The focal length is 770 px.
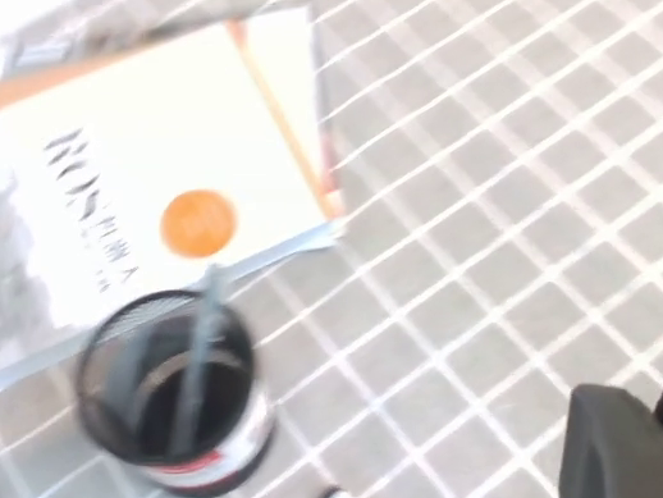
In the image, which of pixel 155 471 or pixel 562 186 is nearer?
pixel 155 471

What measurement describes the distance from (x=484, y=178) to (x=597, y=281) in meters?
0.102

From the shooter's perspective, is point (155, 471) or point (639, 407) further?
point (155, 471)

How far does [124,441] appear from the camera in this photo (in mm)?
407

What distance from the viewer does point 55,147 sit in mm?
537

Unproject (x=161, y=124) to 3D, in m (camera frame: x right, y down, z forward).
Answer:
(-0.116, -0.085, 0.539)

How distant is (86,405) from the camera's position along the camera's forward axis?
37.6 centimetres

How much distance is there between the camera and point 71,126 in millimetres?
545

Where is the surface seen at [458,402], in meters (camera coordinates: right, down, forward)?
(0.076, 0.092, 0.458)

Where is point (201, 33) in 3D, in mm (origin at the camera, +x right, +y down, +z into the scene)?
(-95, -157, 577)

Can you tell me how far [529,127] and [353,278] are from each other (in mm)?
168

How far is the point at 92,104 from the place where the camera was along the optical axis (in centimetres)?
55.2

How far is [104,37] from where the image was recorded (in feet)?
2.017

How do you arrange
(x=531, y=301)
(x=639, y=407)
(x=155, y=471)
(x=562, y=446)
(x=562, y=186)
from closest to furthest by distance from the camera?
(x=639, y=407) → (x=155, y=471) → (x=562, y=446) → (x=531, y=301) → (x=562, y=186)

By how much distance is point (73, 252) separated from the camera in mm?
498

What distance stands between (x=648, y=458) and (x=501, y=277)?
16.34 inches

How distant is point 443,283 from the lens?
496mm

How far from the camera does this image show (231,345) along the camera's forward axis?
40.4cm

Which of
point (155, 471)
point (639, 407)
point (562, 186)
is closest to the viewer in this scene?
point (639, 407)

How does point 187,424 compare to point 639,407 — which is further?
point 187,424

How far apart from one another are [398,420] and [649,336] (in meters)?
0.161

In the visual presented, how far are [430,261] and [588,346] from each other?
4.33 inches

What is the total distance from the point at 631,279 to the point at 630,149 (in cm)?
9.9
